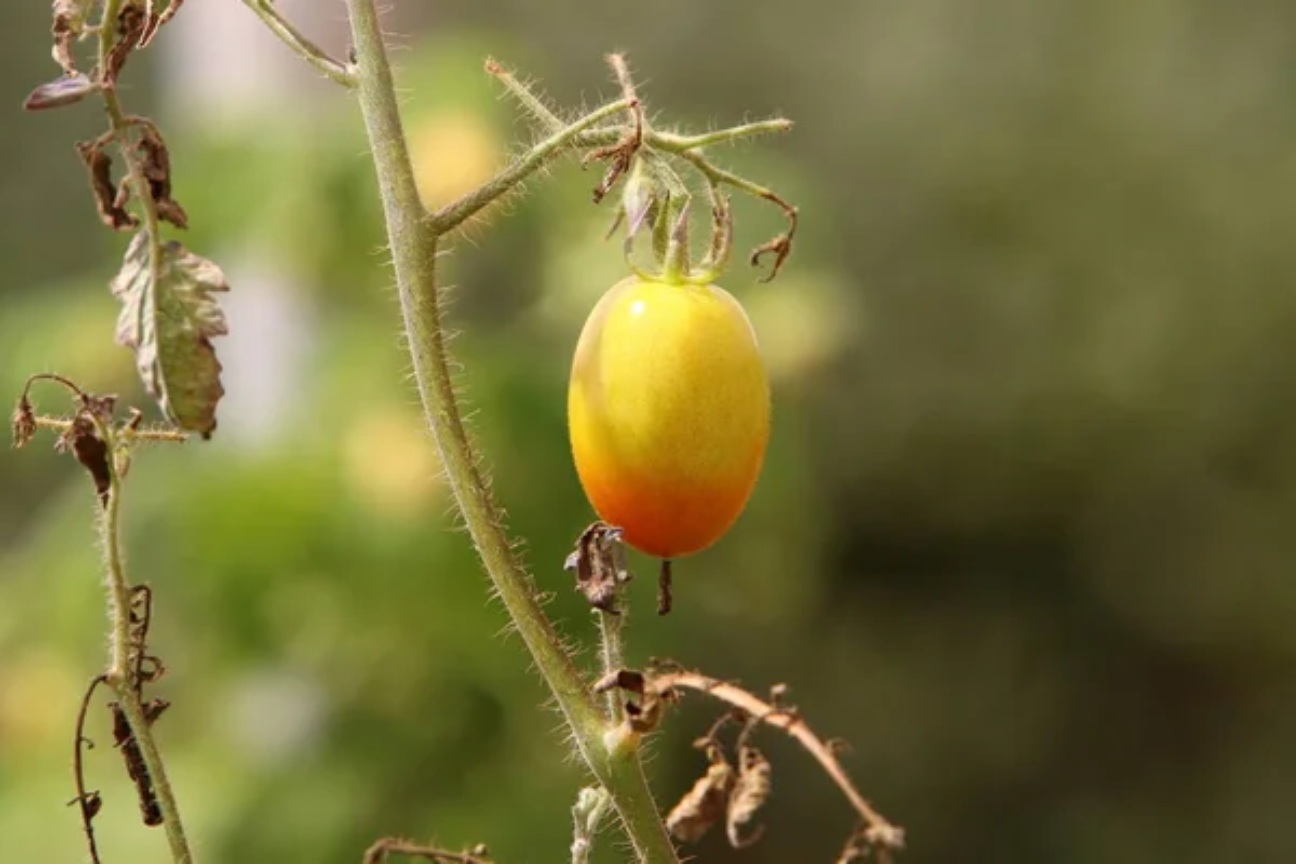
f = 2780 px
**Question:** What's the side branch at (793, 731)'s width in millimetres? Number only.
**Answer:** 3

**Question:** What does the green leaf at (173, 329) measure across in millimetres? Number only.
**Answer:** 15

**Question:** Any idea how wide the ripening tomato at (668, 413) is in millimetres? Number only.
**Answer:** 30

